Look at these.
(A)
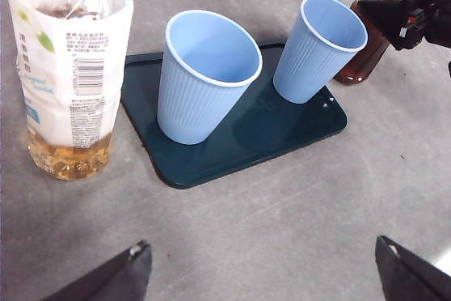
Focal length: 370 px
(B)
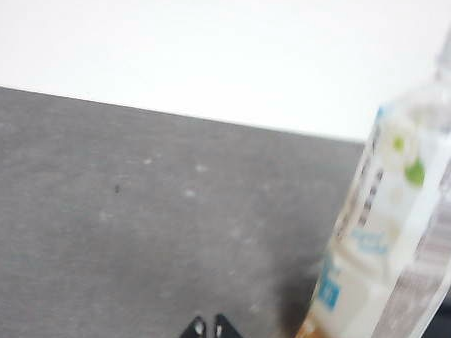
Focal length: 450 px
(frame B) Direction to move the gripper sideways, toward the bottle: right.
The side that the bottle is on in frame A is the left.
